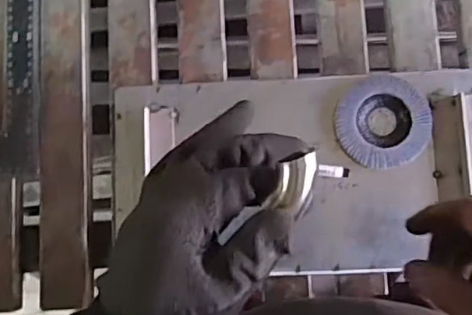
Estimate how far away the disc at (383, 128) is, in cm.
60.2
